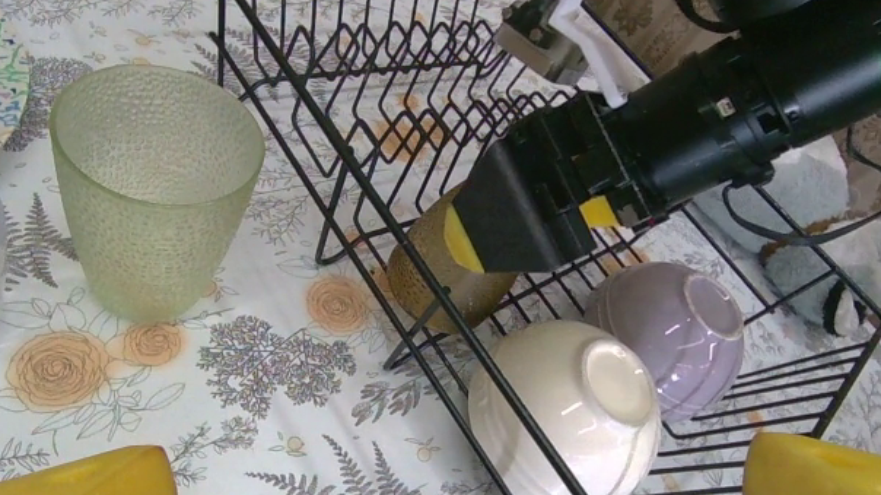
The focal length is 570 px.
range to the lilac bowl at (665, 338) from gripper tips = 12.0in.
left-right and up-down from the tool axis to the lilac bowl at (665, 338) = Right by 5.5in, down by 5.2in.
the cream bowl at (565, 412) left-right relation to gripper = Right.
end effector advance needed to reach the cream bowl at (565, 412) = 6.1in.
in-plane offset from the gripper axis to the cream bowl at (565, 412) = Right by 2.3in, down by 4.8in.
